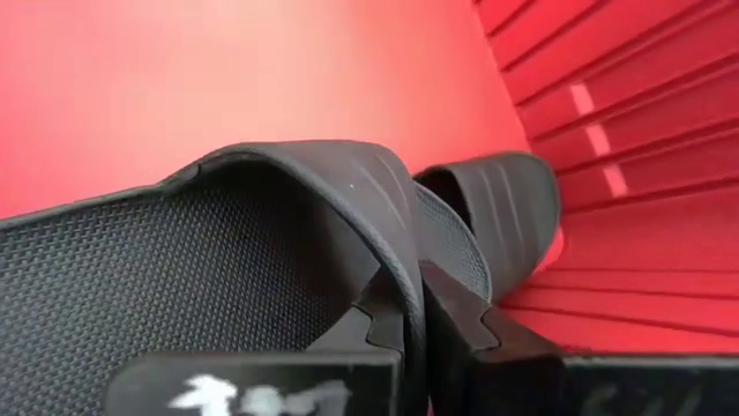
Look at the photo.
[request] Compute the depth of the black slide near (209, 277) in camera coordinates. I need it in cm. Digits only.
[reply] 12.6
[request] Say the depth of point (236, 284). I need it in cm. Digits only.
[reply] 12.9
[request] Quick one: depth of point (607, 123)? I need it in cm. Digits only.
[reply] 25.2
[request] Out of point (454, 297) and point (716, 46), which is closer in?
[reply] point (454, 297)
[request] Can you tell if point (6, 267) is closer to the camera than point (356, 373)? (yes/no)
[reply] no
